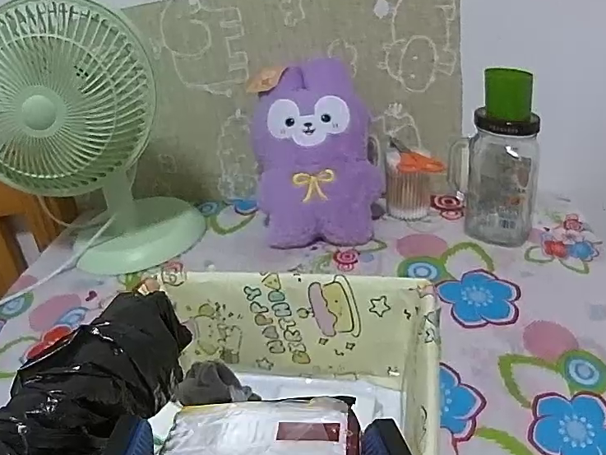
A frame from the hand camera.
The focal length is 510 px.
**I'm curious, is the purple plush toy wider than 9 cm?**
yes

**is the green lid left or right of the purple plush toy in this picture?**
right

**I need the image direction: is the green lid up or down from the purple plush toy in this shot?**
up

